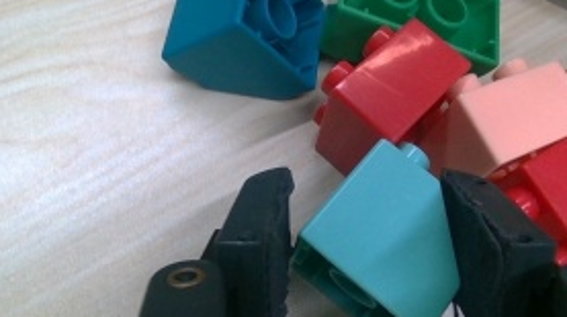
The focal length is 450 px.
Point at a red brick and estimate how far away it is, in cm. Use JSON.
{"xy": [389, 93], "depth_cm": 10.4}
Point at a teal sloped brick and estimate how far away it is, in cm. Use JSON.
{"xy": [381, 240], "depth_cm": 8.4}
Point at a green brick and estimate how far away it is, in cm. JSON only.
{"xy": [412, 1], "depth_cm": 12.4}
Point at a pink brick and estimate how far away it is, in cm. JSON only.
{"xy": [508, 117], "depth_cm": 10.5}
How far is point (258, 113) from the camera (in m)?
0.13
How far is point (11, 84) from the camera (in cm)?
12.4
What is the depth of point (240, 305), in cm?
7.3
